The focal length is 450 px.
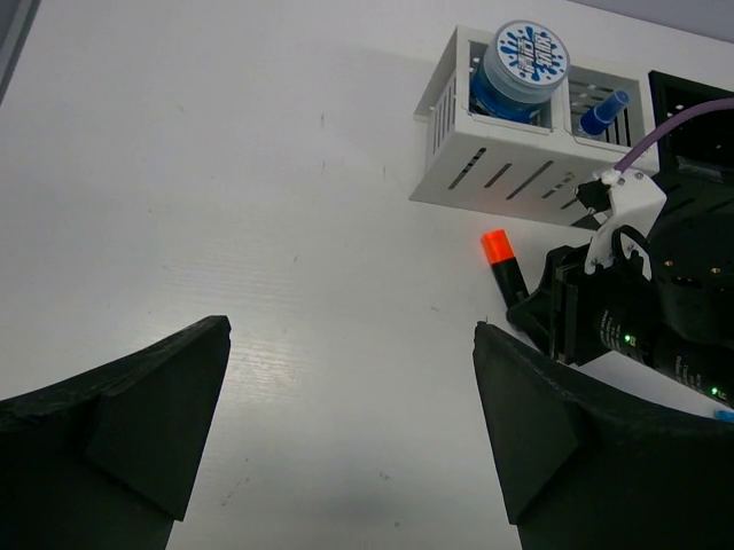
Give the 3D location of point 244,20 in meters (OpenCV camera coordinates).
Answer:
(-0.135, -0.286, 0.493)

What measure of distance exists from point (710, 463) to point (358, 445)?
1.219 feet

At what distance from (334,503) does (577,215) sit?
37.1cm

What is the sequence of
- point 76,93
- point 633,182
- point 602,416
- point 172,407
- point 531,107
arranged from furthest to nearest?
point 76,93
point 531,107
point 633,182
point 172,407
point 602,416

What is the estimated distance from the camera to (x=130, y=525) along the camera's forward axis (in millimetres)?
89

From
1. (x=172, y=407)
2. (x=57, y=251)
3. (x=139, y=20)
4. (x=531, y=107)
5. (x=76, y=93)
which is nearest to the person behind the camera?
(x=172, y=407)

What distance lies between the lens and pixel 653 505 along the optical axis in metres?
0.059

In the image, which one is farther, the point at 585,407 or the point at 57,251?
the point at 57,251

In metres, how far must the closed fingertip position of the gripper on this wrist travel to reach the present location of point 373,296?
0.285

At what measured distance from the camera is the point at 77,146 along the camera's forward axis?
418mm

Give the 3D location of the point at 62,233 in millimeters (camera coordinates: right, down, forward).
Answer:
(-269, -41, 394)

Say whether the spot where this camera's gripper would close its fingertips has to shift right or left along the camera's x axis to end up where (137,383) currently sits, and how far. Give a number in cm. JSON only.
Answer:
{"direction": "left", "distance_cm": 4.0}

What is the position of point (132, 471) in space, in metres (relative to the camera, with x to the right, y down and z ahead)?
(-0.047, 0.039, 0.090)

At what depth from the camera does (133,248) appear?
1.320 ft

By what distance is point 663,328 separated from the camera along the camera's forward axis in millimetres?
297

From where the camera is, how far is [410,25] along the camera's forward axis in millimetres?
537

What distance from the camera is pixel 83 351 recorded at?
37.2cm

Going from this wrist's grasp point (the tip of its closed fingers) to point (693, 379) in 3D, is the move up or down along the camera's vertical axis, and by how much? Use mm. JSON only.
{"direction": "down", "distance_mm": 46}

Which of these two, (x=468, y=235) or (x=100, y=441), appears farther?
(x=468, y=235)

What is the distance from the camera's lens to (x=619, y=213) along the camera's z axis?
30.6cm

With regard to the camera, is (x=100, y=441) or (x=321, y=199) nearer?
(x=100, y=441)

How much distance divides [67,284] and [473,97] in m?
0.378

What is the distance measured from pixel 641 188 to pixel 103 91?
19.00 inches

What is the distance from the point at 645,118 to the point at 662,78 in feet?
0.179

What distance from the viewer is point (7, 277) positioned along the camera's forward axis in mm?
376

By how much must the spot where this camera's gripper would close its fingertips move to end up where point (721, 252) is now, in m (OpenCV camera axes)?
(0.192, -0.031, 0.084)
